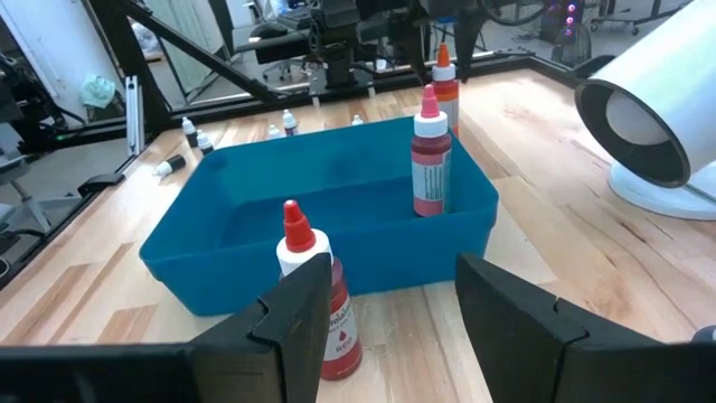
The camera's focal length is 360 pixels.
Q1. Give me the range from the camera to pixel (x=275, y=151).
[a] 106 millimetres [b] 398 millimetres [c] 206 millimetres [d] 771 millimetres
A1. [b]

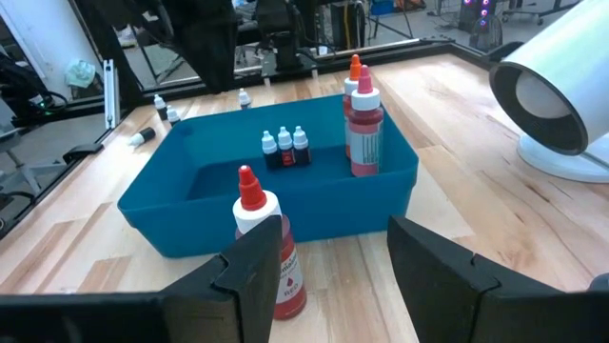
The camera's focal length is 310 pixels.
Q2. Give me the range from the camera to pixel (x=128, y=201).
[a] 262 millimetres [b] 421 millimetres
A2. [a]

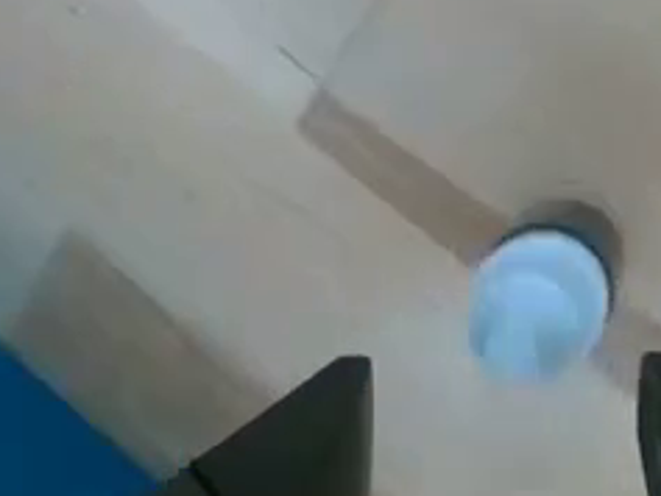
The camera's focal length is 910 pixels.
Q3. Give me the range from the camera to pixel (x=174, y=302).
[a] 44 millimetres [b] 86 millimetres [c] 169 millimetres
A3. [c]

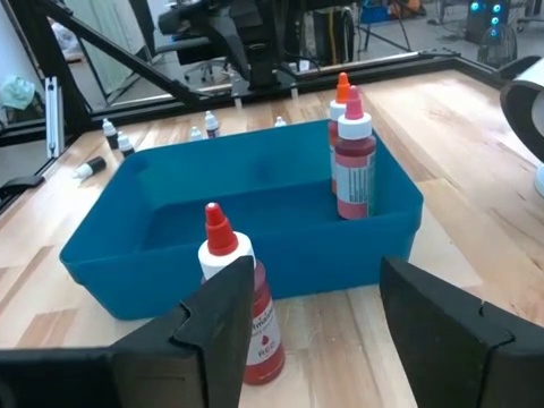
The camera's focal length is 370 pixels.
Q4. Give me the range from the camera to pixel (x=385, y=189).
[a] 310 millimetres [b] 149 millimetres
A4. [a]

